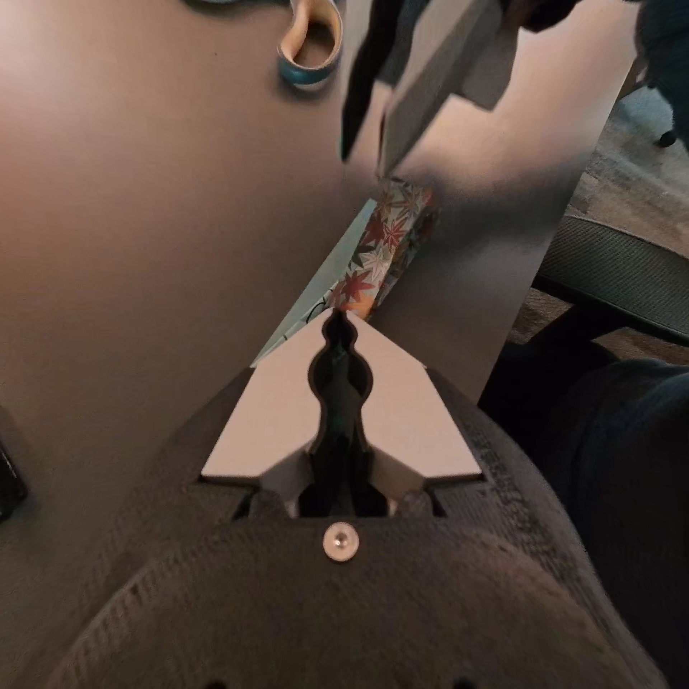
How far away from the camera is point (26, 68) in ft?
0.553

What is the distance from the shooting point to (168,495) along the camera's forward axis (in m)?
0.060

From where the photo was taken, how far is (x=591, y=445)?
234mm

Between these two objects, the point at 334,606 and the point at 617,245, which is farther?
the point at 617,245

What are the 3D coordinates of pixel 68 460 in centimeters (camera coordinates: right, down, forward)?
(-11.5, 4.8, 12.0)

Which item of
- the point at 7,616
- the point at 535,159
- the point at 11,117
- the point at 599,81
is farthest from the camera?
the point at 599,81

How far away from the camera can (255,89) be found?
7.47 inches

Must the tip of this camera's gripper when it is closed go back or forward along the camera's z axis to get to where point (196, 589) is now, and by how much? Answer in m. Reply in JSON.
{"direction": "back", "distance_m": 0.108}

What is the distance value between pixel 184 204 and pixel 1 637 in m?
0.194

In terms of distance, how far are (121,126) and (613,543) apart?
40.1cm

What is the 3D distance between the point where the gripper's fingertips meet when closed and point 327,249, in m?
0.042

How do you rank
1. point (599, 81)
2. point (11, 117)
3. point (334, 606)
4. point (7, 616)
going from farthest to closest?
point (599, 81), point (11, 117), point (7, 616), point (334, 606)

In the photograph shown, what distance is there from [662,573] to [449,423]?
0.209 m

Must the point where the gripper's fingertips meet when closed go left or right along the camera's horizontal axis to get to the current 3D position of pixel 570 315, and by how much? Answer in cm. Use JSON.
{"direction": "right", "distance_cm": 28.1}

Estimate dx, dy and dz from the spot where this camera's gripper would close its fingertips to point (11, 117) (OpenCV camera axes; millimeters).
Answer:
(-183, -110, 7)

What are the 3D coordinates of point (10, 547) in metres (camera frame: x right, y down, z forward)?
(-0.127, 0.077, 0.110)

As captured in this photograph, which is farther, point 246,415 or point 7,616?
point 7,616

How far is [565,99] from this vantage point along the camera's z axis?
0.759 feet

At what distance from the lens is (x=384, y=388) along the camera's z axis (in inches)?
3.50

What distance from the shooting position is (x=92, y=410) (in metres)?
0.126

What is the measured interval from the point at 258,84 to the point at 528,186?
0.195m

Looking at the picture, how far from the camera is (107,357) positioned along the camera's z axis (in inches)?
5.25

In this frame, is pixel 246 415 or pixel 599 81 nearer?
pixel 246 415

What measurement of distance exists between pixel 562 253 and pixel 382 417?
0.924 feet

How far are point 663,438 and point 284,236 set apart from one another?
284 millimetres

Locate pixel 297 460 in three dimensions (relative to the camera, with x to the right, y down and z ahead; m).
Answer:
(-0.011, 0.027, 0.068)

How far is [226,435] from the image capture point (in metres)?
0.073
